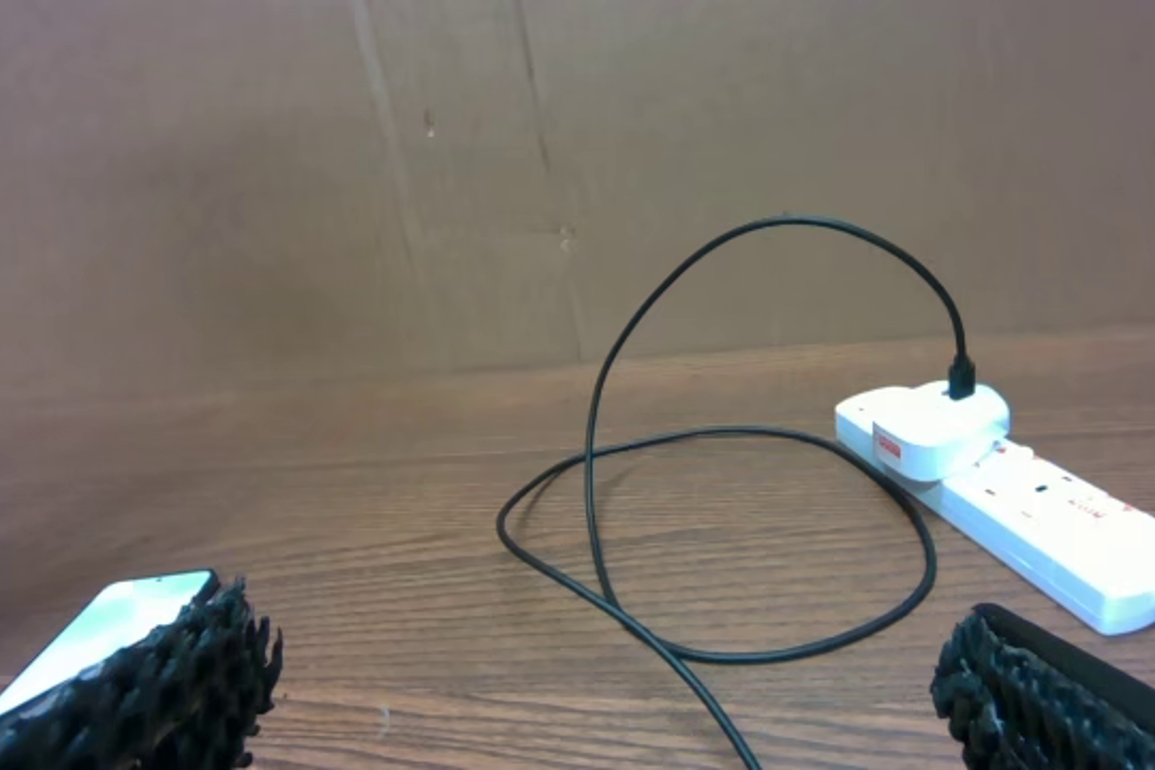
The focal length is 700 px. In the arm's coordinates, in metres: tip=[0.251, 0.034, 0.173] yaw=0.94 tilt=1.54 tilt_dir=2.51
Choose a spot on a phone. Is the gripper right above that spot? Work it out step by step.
Phone: pixel (137, 606)
Going straight down, the gripper lands: below the picture
Gap right in the picture ≈ -0.319 m
Gap up in the picture ≈ 0.236 m
Picture right, in the arm's axes = (cos(yaw), sin(yaw)) = (cos(0.94), sin(0.94)) = (0.590, 0.808)
Picture up, in the arm's axes = (-sin(yaw), cos(yaw)) = (-0.808, 0.590)
Move = gap right × picture right + gap up × picture up = -0.319 × (0.590, 0.808) + 0.236 × (-0.808, 0.590) = (-0.379, -0.119) m
Goal = tip + move = (0.251, 0.034) + (-0.379, -0.119) = (-0.128, -0.085) m
Distance to move = √((-0.379)² + (-0.119)²) = 0.397 m
Lined up (within 0.02 m)? 0.397 ≥ 0.02, so no
